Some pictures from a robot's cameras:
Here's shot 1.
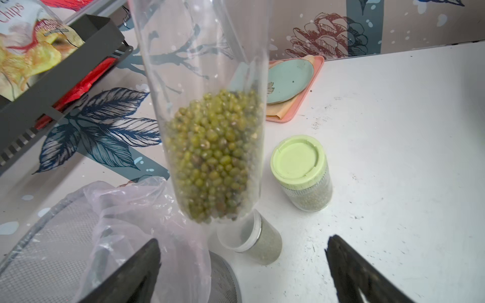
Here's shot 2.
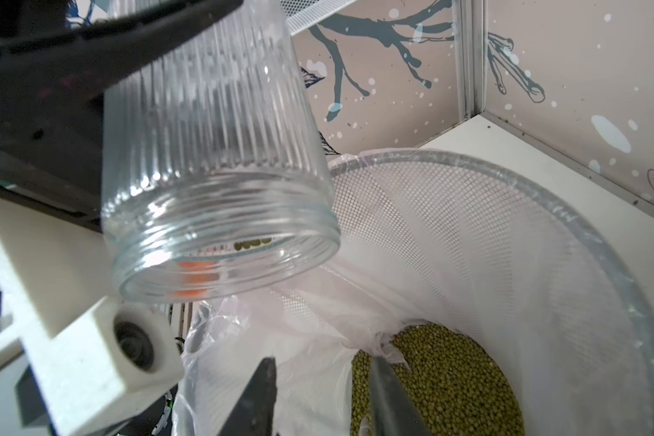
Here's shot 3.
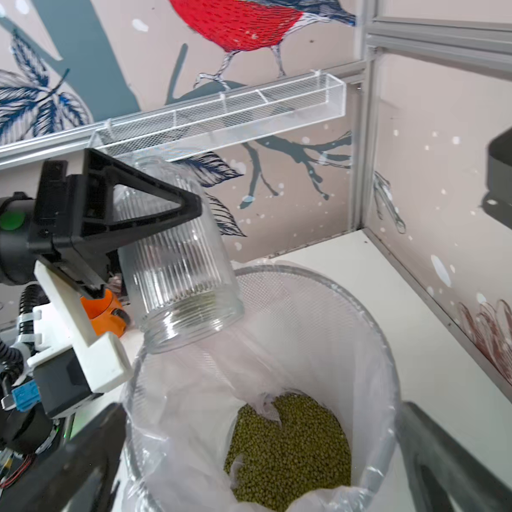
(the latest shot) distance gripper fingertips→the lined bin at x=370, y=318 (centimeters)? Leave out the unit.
19.9
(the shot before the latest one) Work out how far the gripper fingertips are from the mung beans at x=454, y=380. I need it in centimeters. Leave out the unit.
30.1
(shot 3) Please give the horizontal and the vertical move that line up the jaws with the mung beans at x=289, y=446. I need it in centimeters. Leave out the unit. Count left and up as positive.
(-4.3, -32.7)
